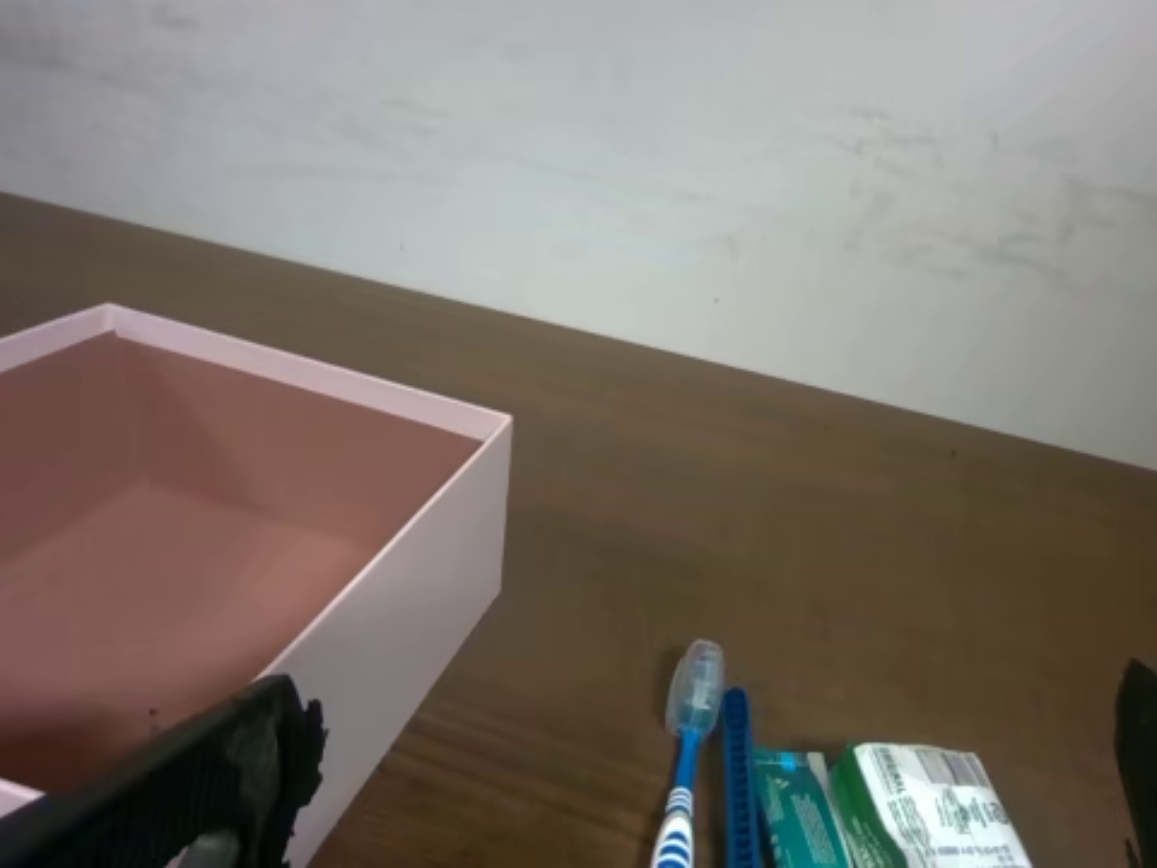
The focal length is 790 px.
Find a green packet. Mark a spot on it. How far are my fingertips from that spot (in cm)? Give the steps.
Where the fingertips would meet: pixel (680, 718), depth: about 9.5 cm
Green packet: pixel (789, 772), depth: about 29.4 cm
Forward = object depth - fingertip depth = 29.4 - 9.5 = 19.9 cm
Right of the fingertips: about 4.0 cm
Down from the fingertips: about 9.4 cm
Distance = sqrt(forward^2 + right^2 + down^2) = sqrt(19.9^2 + 4.0^2 + 9.4^2) = 22.4 cm
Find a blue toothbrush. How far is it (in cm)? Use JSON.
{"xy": [697, 676], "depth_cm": 31.2}
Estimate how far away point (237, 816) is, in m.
0.081
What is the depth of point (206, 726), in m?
0.077
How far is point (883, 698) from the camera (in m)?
0.348
